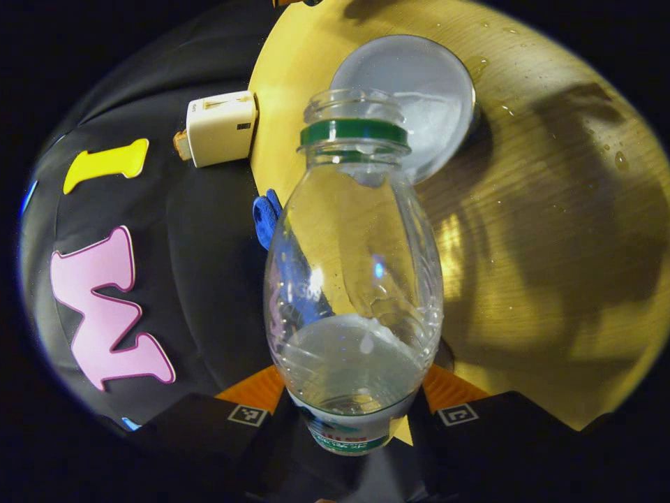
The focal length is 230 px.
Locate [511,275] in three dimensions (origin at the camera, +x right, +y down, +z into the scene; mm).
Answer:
(103, 16, 101)

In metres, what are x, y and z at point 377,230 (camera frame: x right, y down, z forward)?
(0.013, -0.008, 0.069)

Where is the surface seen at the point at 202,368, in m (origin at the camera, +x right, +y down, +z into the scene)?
(-0.247, 0.240, 0.304)

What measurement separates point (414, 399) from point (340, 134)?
13.1 centimetres

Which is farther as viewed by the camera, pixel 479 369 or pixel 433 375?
pixel 479 369

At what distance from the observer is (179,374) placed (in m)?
0.273

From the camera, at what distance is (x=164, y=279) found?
0.325 metres

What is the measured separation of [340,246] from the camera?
0.227ft

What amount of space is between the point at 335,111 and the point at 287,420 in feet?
0.478

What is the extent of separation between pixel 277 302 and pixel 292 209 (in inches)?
1.49

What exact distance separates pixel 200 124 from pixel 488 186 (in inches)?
19.23

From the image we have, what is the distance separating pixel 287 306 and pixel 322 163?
0.193ft

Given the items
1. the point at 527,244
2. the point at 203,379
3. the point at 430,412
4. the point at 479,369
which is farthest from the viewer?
the point at 203,379

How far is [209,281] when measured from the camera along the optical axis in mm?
370

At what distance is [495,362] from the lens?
0.391 feet

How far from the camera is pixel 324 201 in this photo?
0.236 feet

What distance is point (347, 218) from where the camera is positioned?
0.070 meters

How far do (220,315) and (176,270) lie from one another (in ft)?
0.423

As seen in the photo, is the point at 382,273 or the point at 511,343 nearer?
the point at 382,273

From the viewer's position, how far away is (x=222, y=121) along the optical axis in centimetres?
34.5

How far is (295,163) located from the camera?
27.9 cm

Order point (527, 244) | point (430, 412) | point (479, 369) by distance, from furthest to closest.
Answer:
1. point (479, 369)
2. point (527, 244)
3. point (430, 412)
